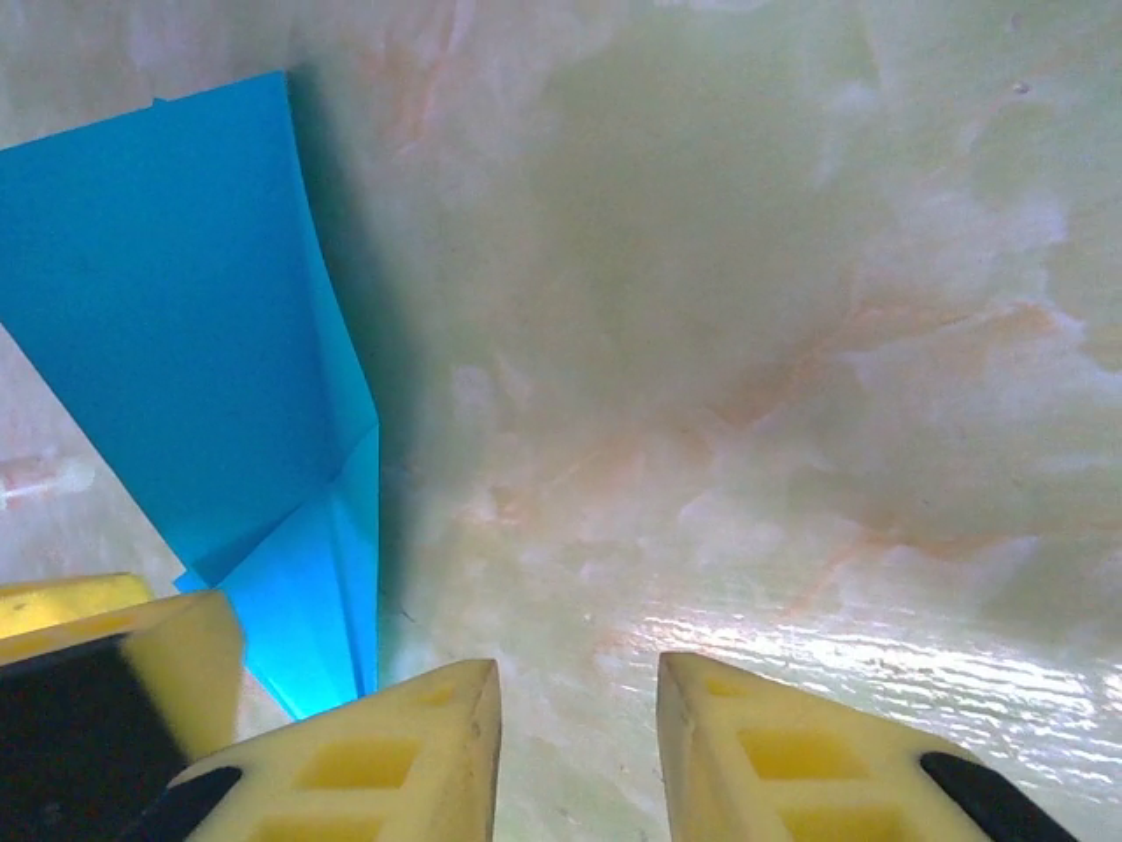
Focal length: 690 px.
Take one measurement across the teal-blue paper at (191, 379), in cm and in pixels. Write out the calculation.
True size: about 15.4 cm
Opposite edges: (120, 118), (278, 696)
Size in pixels = sqrt((278 - 120)^2 + (696 - 118)^2) = 599 px
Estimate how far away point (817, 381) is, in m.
0.11
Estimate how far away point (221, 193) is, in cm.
16.2
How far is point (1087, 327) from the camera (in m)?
0.09
